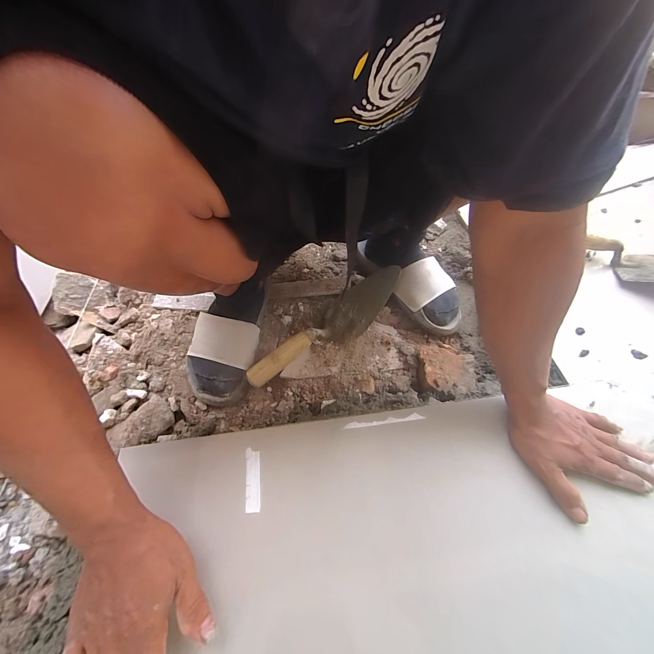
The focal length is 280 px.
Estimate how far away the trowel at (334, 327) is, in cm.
46.1
